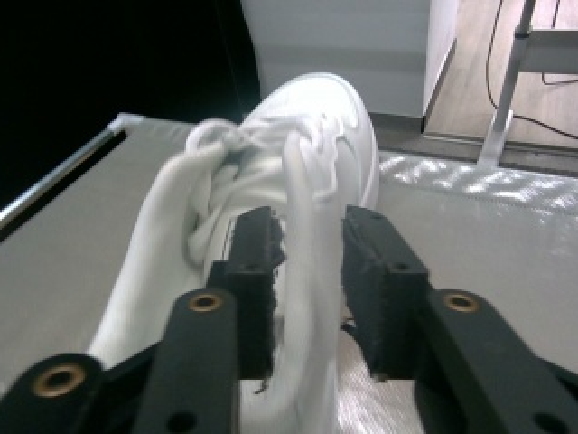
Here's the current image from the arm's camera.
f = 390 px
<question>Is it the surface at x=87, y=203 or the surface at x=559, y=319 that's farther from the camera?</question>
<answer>The surface at x=87, y=203</answer>
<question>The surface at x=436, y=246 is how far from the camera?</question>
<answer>22.6 centimetres</answer>
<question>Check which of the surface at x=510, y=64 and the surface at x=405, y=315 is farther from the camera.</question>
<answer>The surface at x=510, y=64</answer>
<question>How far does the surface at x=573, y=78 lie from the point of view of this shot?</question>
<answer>176.8 centimetres</answer>
